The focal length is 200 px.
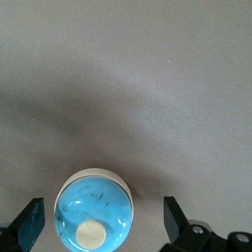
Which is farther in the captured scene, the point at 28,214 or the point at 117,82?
the point at 117,82

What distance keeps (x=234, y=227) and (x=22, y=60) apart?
22.9 cm

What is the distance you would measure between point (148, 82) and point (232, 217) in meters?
0.140

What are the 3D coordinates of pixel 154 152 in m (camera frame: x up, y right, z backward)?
(-0.022, 0.023, -0.171)

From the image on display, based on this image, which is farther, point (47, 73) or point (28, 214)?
point (47, 73)

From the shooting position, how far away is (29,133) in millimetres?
162

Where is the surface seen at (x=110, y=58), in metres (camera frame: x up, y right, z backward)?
(0.054, -0.012, -0.161)

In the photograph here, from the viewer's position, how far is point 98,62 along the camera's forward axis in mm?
161

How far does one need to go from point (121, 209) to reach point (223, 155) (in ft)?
0.325

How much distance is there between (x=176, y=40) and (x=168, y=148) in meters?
0.088

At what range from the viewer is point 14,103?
15.8cm

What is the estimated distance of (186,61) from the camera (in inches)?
6.56

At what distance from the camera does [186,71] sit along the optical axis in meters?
0.167

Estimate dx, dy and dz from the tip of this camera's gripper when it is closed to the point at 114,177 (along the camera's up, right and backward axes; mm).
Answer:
(19, 8, 0)

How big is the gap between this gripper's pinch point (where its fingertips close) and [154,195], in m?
0.044

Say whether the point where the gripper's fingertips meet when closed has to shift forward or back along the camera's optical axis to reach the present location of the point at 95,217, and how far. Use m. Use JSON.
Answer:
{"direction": "back", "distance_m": 0.029}

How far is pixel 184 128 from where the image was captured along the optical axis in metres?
0.171

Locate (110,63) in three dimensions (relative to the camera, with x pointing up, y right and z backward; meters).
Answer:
(0.050, -0.013, -0.162)

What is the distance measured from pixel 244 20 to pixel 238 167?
0.401 ft

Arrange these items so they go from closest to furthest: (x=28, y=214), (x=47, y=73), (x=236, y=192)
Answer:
(x=28, y=214), (x=47, y=73), (x=236, y=192)

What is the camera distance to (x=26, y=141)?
162 millimetres

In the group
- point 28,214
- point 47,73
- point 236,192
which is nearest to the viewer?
point 28,214

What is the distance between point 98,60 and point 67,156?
0.270 ft

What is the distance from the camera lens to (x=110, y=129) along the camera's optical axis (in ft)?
0.547

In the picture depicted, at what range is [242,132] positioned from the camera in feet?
0.576

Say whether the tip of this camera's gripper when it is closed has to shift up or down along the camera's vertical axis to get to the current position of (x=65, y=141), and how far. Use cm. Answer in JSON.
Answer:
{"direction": "up", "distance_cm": 4.8}
